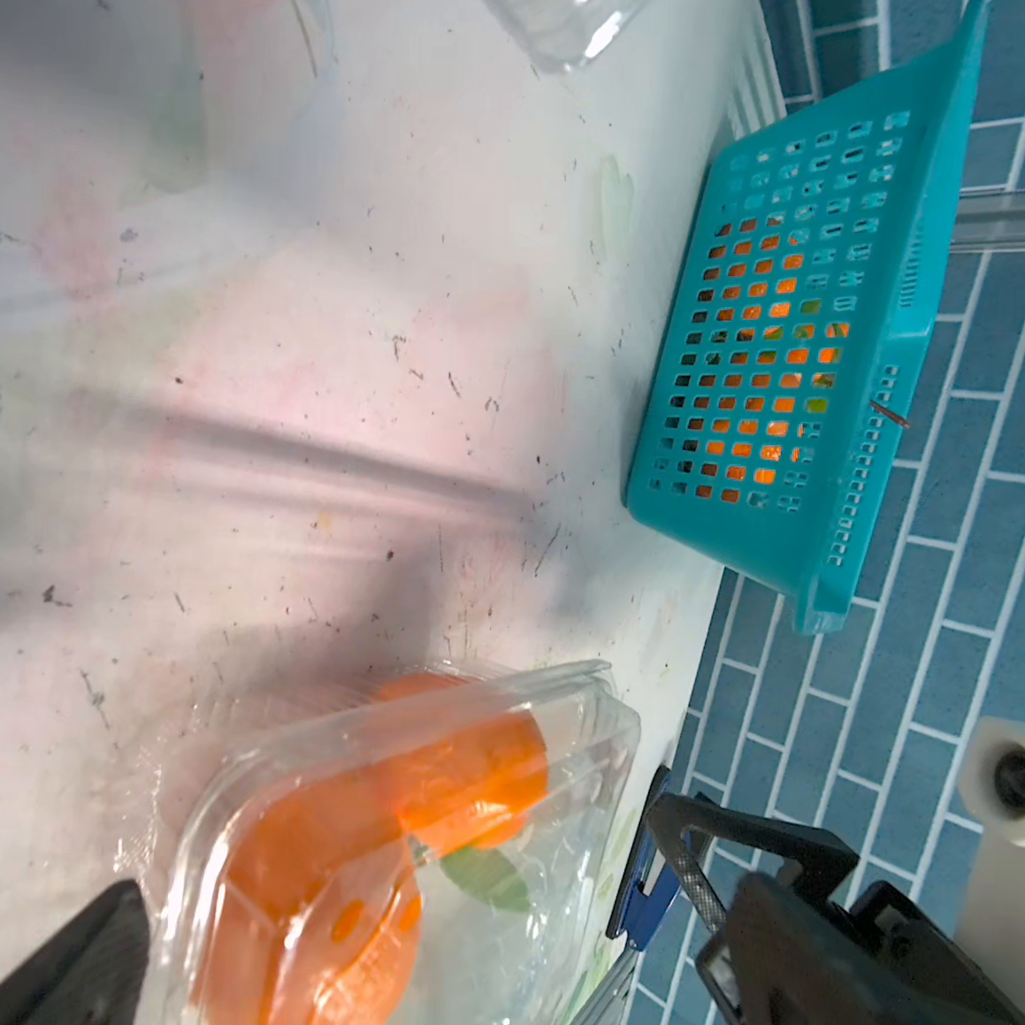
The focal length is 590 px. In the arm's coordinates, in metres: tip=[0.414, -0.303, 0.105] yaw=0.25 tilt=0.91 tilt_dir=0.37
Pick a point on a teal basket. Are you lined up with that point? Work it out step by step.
Teal basket: at (814, 268)
Where the gripper would land, going straight down: (161, 679)
Error right in the image ≈ 0.289 m
Error up in the image ≈ 0.092 m
Image right, in the arm's axes = (cos(yaw), sin(yaw)) = (cos(0.25), sin(0.25)) = (0.969, 0.247)
Image up, in the arm's axes = (-sin(yaw), cos(yaw)) = (-0.247, 0.969)
Move = error right * image right + error up * image up = 0.289 * (0.969, 0.247) + 0.092 * (-0.247, 0.969) = (0.257, 0.161) m
Target = tip + move = (0.414, -0.303) + (0.257, 0.161) = (0.671, -0.142) m
Distance to move = sqrt(0.257^2 + 0.161^2) = 0.303 m
Lined up (within 0.02 m)? 0.303 >= 0.02, so no
